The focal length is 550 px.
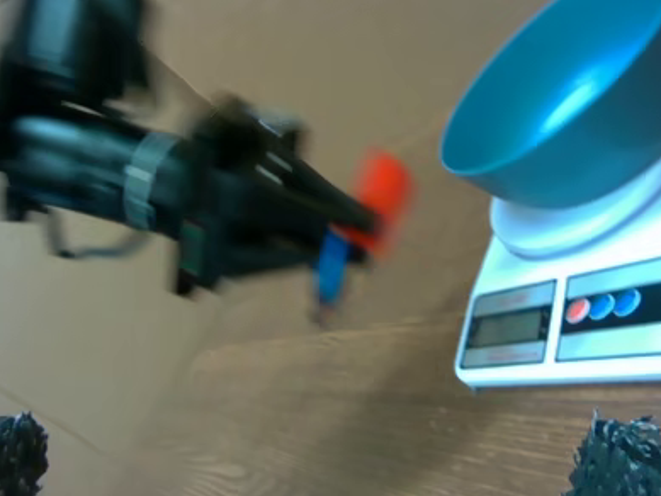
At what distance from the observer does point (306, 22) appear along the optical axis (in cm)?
77.6

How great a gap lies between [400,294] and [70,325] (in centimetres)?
63.6

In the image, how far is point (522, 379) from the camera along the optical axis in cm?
32.2

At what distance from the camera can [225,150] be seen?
274 millimetres

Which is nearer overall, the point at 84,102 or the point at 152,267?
the point at 84,102

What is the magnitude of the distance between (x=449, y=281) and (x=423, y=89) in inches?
15.11

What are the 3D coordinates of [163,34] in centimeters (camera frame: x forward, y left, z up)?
(94.4, 28.9, 37.0)

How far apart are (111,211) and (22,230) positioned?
730 millimetres

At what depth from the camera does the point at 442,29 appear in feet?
2.244

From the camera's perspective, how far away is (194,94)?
1.031 meters

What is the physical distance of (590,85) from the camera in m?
0.382

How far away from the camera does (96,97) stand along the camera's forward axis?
29.2 centimetres

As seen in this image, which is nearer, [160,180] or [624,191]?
[160,180]

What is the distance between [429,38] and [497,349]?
19.07 inches

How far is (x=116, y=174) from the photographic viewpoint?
27.3 centimetres

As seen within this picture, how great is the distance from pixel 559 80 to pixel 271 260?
0.840 feet

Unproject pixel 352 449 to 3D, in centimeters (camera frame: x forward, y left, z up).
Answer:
(43.4, -1.7, -15.8)

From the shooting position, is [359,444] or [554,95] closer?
[554,95]

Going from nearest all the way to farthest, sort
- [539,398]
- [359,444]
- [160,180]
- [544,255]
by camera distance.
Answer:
[160,180] → [539,398] → [544,255] → [359,444]

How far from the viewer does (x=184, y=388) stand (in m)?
0.923

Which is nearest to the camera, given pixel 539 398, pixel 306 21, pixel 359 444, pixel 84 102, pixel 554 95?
pixel 84 102

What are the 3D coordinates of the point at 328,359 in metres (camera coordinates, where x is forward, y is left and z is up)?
(0.567, 0.002, -0.114)

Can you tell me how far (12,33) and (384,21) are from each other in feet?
1.732
